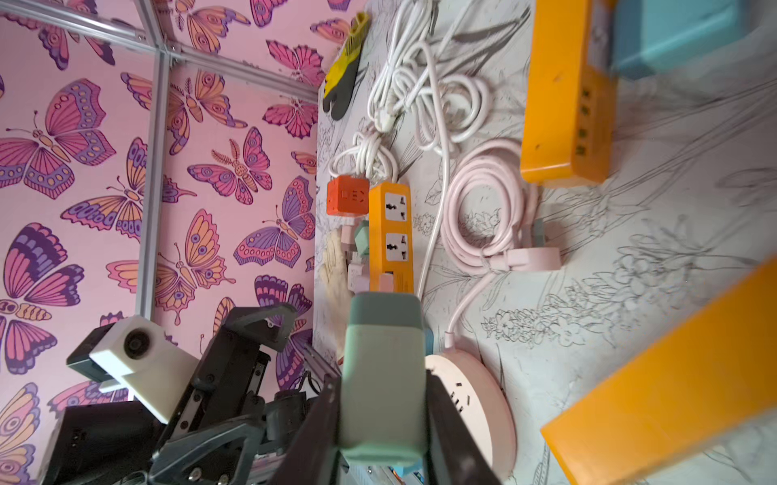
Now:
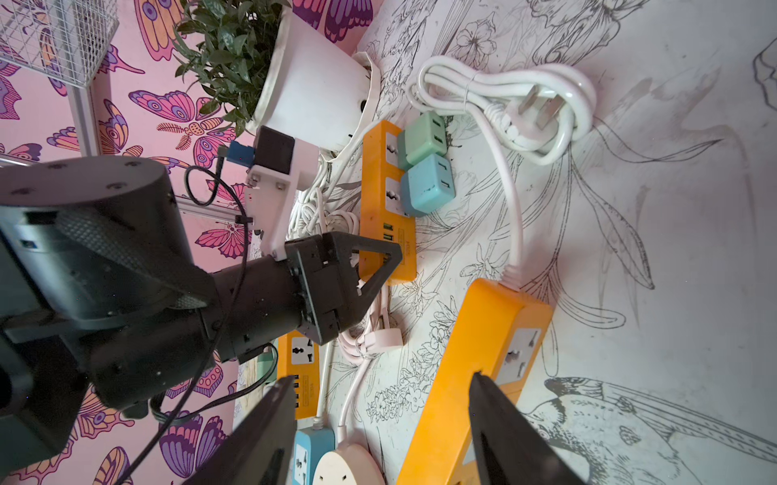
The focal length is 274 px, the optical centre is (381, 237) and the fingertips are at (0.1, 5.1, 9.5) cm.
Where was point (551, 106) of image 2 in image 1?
out of view
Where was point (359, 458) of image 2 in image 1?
[473, 369]
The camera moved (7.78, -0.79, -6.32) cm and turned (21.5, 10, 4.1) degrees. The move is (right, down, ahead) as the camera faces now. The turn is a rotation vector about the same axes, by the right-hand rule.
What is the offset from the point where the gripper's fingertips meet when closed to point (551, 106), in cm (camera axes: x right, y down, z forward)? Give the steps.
In image 1: out of view, so can't triangulate
Estimated depth: about 16.5 cm
Right of the camera: about 10.3 cm
Down from the camera: about -7.4 cm
From the fingertips = (right, down, depth) - fingertips = (10.3, -7.4, 16.5) - (0.1, 5.1, 9.5) = (10.2, -12.5, 7.0) cm
Between the fingers? no
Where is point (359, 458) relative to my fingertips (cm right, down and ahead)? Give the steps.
In image 1: (473, 369)
Lens distortion: small
Corrected for the turn = (473, 369) rotated by (-21.5, -10, -4.1) degrees = (457, 511)
Shift in x = 457 - 359 = 98 px
Pixels from centre = 457 - 381 = 76 px
Depth = (focal length * move right - pixels from centre * move ahead) / shift = (274 * 7.78 - 76 * (-6.32)) / 98 = (2131.72 - (-480.32)) / 98 = 2612.04 / 98 = 26.7 cm
Right of the camera: about -2.1 cm
Down from the camera: about 20.3 cm
From the fingertips = (right, down, depth) - fingertips = (-2.1, 20.3, 26.7) - (0.1, 5.1, 9.5) = (-2.2, 15.2, 17.2) cm
Between the fingers? no
